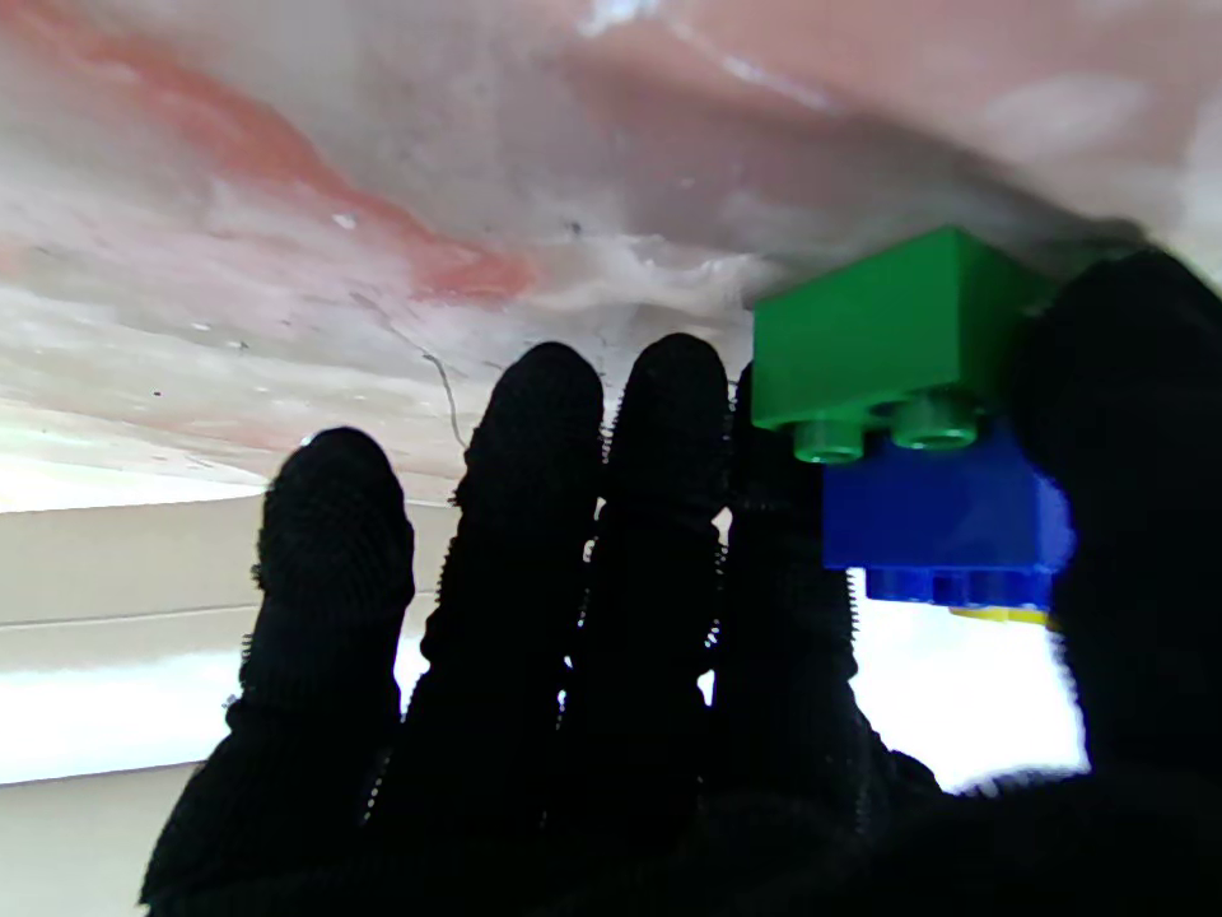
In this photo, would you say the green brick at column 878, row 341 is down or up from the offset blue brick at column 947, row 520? up
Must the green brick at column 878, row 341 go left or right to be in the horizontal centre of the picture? left
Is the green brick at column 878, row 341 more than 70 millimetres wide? nope
